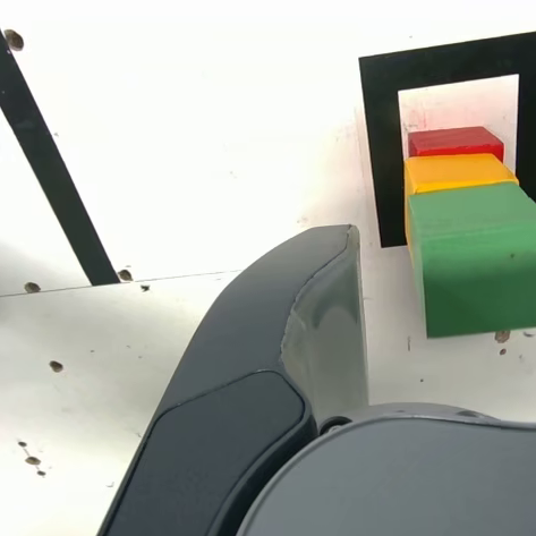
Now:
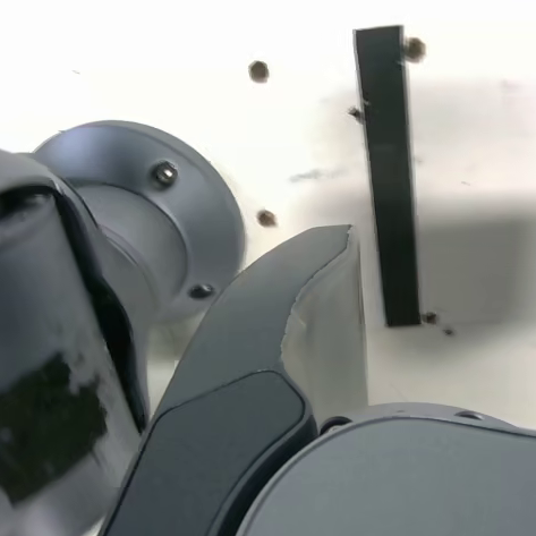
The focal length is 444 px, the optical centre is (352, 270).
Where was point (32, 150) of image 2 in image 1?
out of view
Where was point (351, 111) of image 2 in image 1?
out of view
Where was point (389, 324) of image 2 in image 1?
[93, 282]
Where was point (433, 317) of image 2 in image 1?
[128, 274]
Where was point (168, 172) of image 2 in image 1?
out of view
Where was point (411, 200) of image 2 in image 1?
[65, 168]
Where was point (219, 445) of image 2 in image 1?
on the gripper
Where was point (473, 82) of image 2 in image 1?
[72, 64]
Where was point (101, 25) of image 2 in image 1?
out of view
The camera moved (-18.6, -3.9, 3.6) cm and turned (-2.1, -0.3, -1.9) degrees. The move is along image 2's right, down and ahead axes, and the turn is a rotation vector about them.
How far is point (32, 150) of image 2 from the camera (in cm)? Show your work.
Match in image 1: out of view, so can't triangulate
Depth: about 20.2 cm
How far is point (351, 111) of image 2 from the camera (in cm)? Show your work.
Match in image 1: out of view, so can't triangulate
Depth: about 19.0 cm
